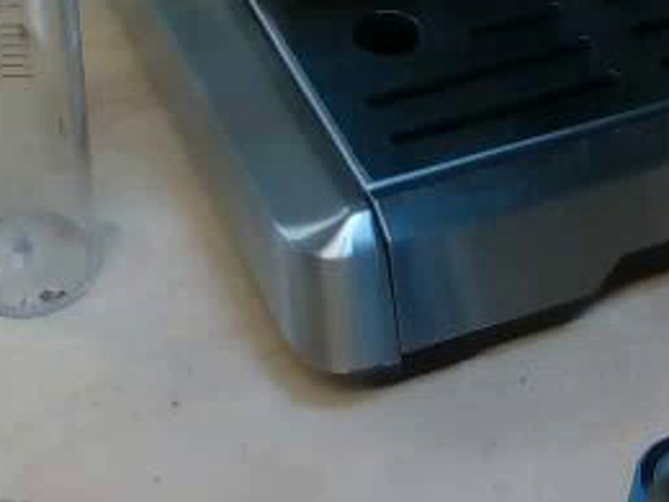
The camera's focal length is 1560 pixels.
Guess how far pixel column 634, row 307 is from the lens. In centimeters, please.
about 43.5 cm

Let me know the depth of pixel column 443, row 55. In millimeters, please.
about 422 mm

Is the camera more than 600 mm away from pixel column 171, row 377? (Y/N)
N

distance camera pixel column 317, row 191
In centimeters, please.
about 38.8 cm

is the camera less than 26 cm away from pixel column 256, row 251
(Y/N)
N

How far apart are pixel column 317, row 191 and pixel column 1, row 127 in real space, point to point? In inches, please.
about 3.1 in

